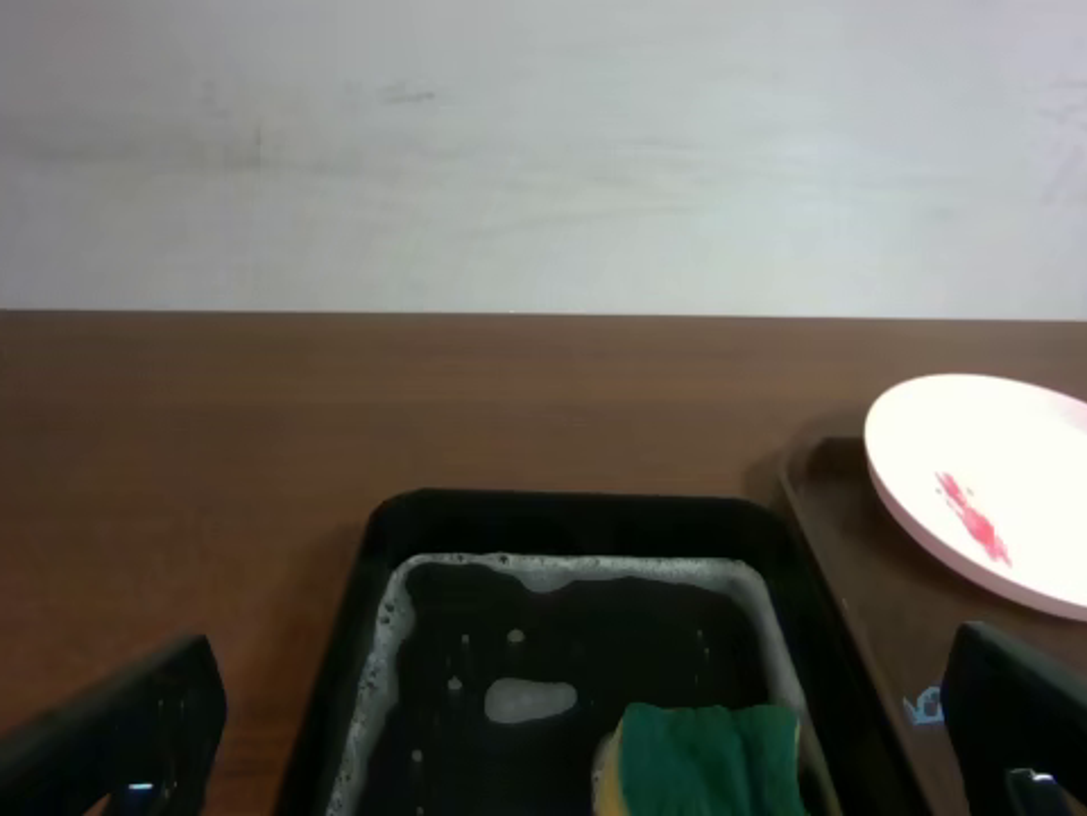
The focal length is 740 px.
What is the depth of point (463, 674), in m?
0.296
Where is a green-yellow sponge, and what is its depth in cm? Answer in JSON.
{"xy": [694, 760], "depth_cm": 23.9}
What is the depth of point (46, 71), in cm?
50.9
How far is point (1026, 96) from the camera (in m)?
0.598
